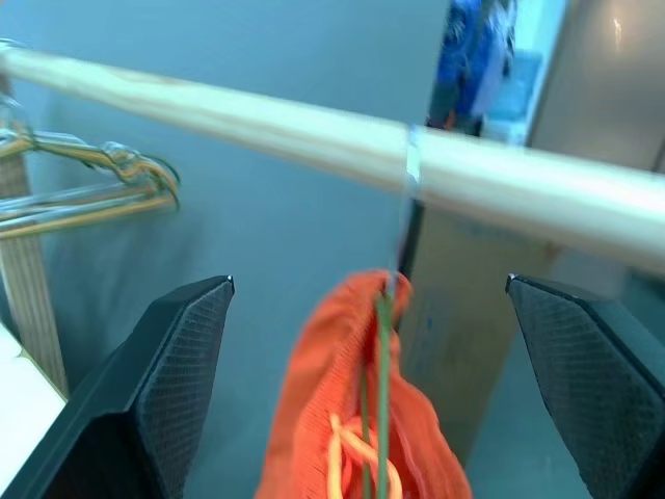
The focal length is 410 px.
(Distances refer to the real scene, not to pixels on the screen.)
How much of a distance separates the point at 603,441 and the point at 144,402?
0.076 metres

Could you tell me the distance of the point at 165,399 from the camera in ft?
0.217

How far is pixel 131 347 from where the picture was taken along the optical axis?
69mm

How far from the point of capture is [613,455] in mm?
68

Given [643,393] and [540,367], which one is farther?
[540,367]

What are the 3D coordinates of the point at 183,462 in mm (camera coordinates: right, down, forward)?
(-26, 38, 73)

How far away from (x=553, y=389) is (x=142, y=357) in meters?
0.082

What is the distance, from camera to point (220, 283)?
0.099 m

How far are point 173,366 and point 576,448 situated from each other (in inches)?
3.06

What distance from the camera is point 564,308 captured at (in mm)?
82

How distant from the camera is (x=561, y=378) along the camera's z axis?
3.25 inches

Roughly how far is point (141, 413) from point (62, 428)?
11mm

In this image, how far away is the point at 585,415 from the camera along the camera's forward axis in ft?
0.245

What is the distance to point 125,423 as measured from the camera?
5.8 centimetres

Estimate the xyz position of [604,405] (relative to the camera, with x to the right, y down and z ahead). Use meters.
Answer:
(0.047, 0.027, 0.069)

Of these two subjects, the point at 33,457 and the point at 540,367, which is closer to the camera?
the point at 33,457

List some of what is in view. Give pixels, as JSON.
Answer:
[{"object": "shorts", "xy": [330, 374]}]
